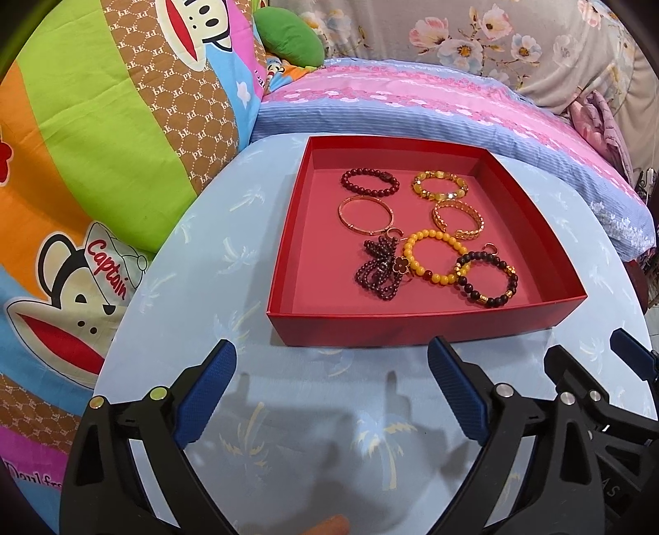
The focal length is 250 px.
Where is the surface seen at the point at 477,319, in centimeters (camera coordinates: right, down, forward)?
(9.0, 3.1, 13.3)

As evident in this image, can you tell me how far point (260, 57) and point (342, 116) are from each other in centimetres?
31.7

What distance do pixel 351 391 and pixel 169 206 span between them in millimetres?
288

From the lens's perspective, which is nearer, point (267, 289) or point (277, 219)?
point (267, 289)

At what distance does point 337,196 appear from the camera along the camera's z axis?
27.7 cm

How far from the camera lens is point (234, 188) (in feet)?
1.00

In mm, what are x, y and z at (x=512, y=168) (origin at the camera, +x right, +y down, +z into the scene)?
(315, -171, 329)

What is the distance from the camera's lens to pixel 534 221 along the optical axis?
190 millimetres

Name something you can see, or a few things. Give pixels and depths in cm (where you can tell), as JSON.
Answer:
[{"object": "thin gold bangle", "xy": [365, 214]}, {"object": "gold chain cuff", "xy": [458, 220]}, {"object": "light-blue table", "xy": [288, 412], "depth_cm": 14.4}, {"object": "cartoon-print pillow", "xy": [103, 144]}, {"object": "red tray", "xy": [412, 327], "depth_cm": 14.1}]

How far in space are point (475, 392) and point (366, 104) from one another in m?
0.50

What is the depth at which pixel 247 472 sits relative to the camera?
4.60 inches

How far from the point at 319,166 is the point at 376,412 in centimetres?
28.5

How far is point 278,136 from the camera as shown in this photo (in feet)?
1.35

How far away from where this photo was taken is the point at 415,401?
0.14 meters

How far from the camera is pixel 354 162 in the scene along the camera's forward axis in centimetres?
30.4

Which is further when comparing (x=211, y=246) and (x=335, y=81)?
(x=335, y=81)

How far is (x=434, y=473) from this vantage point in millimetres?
111

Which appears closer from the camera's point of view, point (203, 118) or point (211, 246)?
point (211, 246)
